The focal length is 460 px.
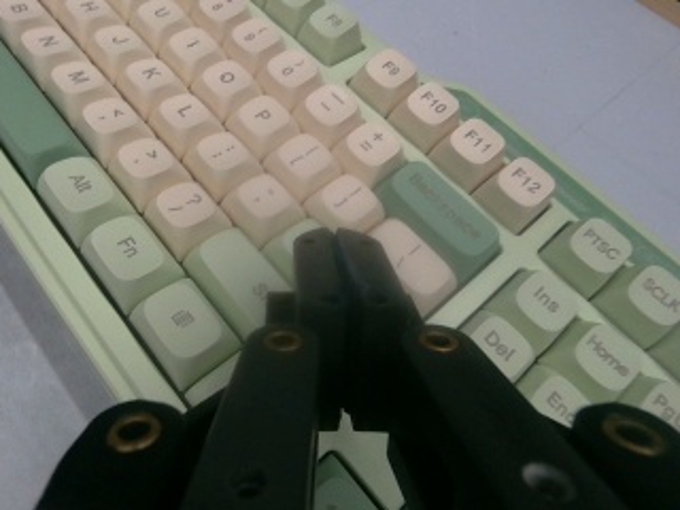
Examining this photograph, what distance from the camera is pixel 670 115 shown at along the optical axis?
0.841 ft

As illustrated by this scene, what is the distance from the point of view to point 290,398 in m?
0.059

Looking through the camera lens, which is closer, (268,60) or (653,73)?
(268,60)

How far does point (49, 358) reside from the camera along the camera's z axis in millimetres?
117

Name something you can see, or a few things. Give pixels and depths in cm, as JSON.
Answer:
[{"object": "keys", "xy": [217, 160], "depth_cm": 12.7}]

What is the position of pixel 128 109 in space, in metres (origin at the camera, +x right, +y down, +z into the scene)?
(-0.062, -0.043, 0.130)

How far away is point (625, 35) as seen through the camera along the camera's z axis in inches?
11.45

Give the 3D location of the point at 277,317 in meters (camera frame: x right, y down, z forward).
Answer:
(-0.011, 0.011, 0.083)

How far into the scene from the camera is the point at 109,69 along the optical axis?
13.9cm

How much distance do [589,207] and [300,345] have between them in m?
0.123

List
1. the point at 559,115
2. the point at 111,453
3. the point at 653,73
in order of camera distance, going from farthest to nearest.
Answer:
the point at 653,73, the point at 559,115, the point at 111,453

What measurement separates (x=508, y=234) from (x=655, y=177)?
13.0 centimetres

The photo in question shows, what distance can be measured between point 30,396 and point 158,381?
1.59 inches

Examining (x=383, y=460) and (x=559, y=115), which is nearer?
(x=383, y=460)

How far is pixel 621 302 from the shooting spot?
133 mm

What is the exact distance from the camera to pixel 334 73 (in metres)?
0.161

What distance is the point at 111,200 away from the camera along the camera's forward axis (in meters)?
0.114

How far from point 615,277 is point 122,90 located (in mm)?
157
